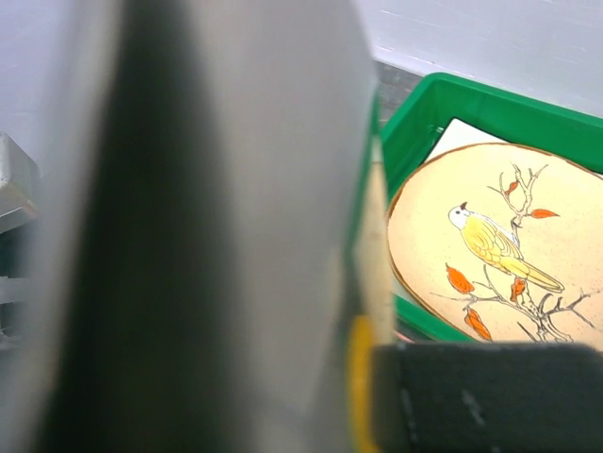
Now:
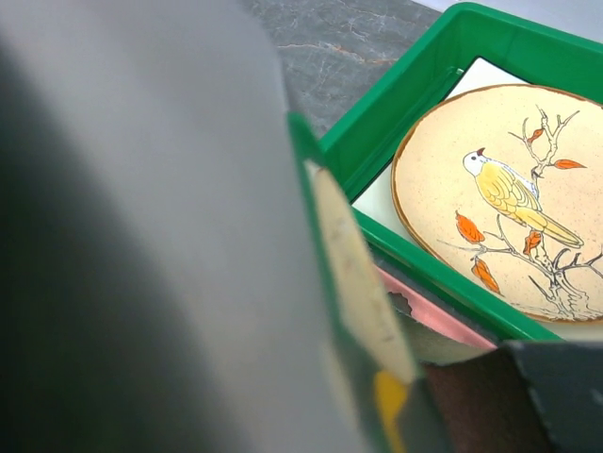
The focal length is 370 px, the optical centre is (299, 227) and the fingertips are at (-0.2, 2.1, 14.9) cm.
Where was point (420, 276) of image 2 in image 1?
[417, 329]
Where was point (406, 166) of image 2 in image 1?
[397, 224]
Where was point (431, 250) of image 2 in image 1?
[426, 304]
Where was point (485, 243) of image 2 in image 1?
[475, 293]
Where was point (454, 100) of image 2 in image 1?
[436, 160]
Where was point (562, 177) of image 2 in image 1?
[538, 226]
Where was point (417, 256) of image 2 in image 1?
[413, 312]
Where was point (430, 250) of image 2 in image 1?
[424, 304]
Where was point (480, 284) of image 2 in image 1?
[473, 334]
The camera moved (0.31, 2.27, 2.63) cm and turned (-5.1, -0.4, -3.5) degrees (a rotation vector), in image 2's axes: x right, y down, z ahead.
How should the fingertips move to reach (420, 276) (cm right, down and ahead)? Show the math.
Same point in image 1: (417, 329)
Lens distortion: small
Corrected for the turn = (417, 329) rotated by (5.1, 0.4, 3.5) degrees = (412, 301)
Shift in y = 301 - 276 = 25 px
Pixels from centre = 301 - 227 = 74 px
Depth = (focal length * move down - pixels from centre * move ahead) / shift = (370 * 2.27 - 74 * 2.63) / 25 = (839.9 - 194.62) / 25 = 645.28 / 25 = 25.8 cm
Right of the camera = (x - centre x) * depth / focal length = (420 - 299) * 25.8 / 370 = 8.4 cm
Down from the camera = (y - centre y) * depth / focal length = (276 - 227) * 25.8 / 370 = 3.4 cm
From the fingertips = (right, down, depth) - fingertips = (8.4, 3.4, 25.8) - (-0.2, 2.1, 14.9) = (8.6, 1.3, 10.9) cm
Would the fingertips close on that exact spot? no
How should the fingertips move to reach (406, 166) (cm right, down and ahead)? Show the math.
Same point in image 1: (397, 224)
Lens distortion: small
Corrected for the turn = (397, 224) rotated by (5.1, 0.4, 3.5) degrees = (401, 197)
Shift in y = 197 - 166 = 31 px
Pixels from centre = 197 - 227 = -30 px
Depth = (focal length * move down - pixels from centre * move ahead) / shift = (370 * 2.27 - (-30) * 2.63) / 31 = (839.9 - (-78.9)) / 31 = 918.8 / 31 = 29.6 cm
Right of the camera = (x - centre x) * depth / focal length = (406 - 299) * 29.6 / 370 = 8.6 cm
Down from the camera = (y - centre y) * depth / focal length = (166 - 227) * 29.6 / 370 = -4.9 cm
From the fingertips = (right, down, depth) - fingertips = (8.6, -4.9, 29.6) - (-0.2, 2.1, 14.9) = (8.8, -7.0, 14.7) cm
Would the fingertips close on that exact spot? no
